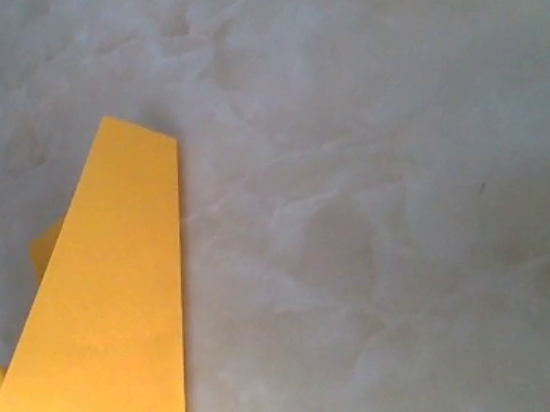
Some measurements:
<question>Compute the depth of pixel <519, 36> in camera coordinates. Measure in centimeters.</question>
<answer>Around 13.1 cm</answer>
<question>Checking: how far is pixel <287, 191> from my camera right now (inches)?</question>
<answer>Around 6.3 in</answer>
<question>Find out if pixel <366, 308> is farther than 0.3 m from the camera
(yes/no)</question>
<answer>No</answer>
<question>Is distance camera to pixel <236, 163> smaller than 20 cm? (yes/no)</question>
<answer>Yes</answer>
